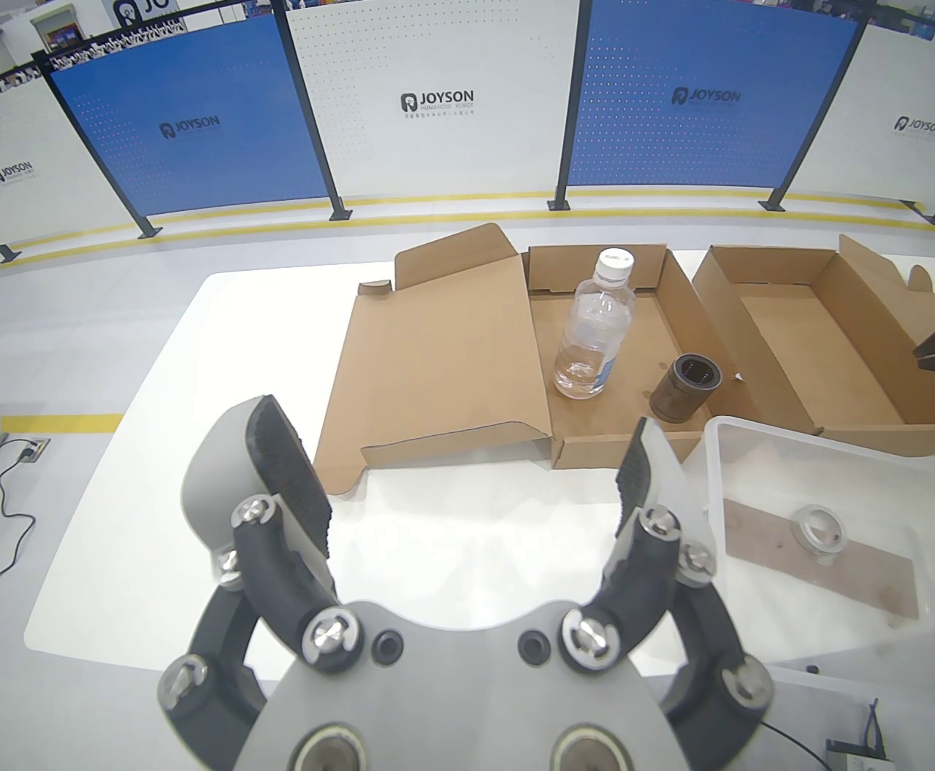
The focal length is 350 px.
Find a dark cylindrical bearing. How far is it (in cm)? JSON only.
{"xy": [687, 388], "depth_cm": 36.3}
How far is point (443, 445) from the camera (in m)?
0.345
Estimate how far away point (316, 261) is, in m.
2.005
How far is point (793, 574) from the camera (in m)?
0.312
